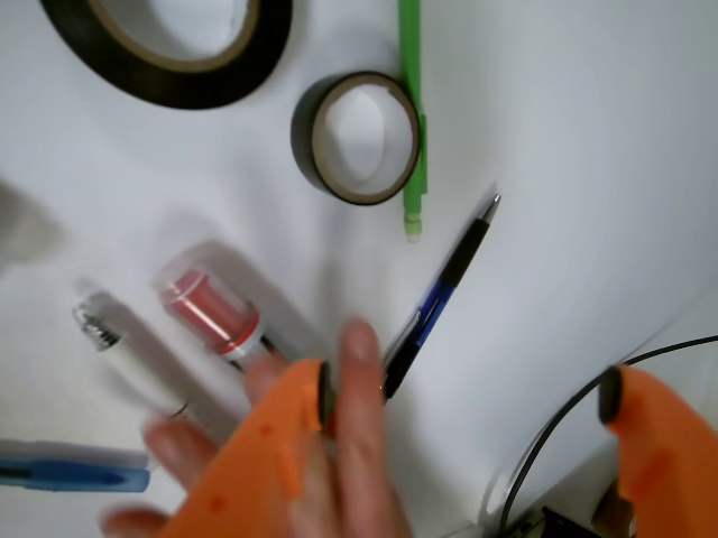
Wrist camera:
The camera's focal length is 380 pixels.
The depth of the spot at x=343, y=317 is 18.5 centimeters.
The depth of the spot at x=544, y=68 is 19.0 centimeters.
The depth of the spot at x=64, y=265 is 12.0 centimeters.
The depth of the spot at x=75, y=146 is 11.0 centimeters.
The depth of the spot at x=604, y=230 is 27.1 centimeters.
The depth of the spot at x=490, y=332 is 24.9 centimeters.
